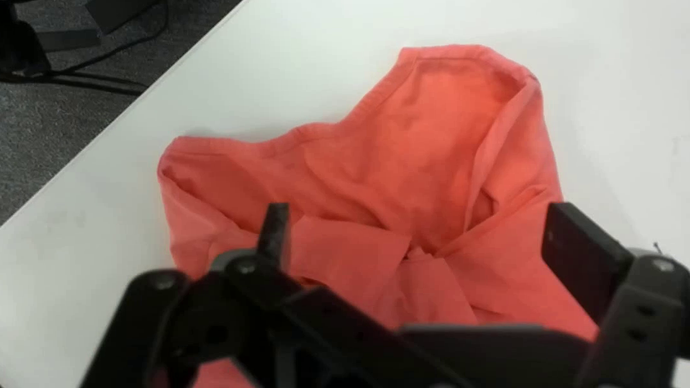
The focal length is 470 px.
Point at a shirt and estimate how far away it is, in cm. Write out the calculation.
Location: (386, 162)
Opposite edges: (157, 169), (561, 194)
Size in the image = sqrt((561 - 157)**2 + (194 - 169)**2) = 405 px
True size ~ 29.2 cm
Distance from the camera = focal length * true size / size in the image = 470 * 29.2 / 405 = 33.9 cm
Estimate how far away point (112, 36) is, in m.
1.061
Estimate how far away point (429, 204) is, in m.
0.358
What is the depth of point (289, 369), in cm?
9.9
